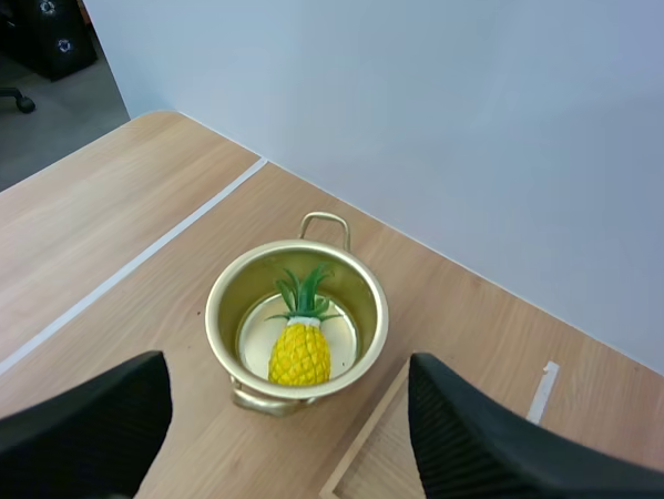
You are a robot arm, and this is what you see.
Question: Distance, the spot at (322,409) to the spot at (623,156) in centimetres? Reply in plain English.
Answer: The direct distance between the spot at (322,409) and the spot at (623,156) works out to 33.8cm.

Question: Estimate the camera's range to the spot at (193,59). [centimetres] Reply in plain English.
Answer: Judging by eye, the spot at (193,59) is 57.4cm from the camera.

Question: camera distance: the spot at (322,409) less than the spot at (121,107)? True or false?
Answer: true

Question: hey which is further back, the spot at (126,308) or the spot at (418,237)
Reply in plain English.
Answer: Of the spot at (126,308) and the spot at (418,237), the more remote from the camera is the spot at (418,237).

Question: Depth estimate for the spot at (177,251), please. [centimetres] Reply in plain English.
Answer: Judging by eye, the spot at (177,251) is 51.1cm from the camera.

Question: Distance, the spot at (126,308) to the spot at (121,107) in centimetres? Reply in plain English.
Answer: The spot at (121,107) lies at a distance from the spot at (126,308) of about 171.4cm.

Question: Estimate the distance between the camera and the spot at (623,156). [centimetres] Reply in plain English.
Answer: The estimated depth of the spot at (623,156) from the camera is 33.7cm.

